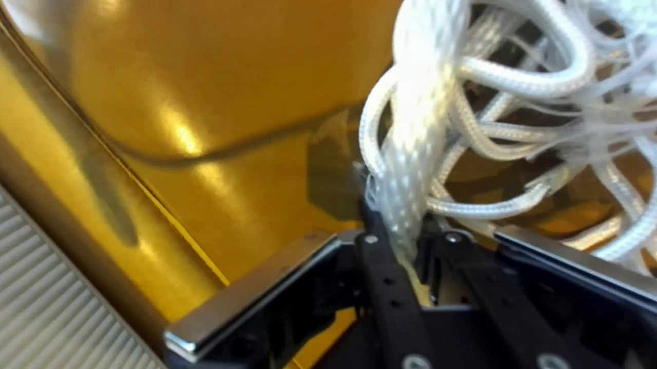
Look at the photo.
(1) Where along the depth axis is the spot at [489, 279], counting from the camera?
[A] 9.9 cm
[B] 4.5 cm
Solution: A
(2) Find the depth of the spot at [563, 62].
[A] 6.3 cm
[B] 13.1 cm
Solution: B
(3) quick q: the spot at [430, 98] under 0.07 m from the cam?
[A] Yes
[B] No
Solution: B
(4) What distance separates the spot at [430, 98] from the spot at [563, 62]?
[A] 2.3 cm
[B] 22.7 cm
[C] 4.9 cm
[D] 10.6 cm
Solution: C
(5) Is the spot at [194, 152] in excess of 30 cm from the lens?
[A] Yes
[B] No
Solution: B
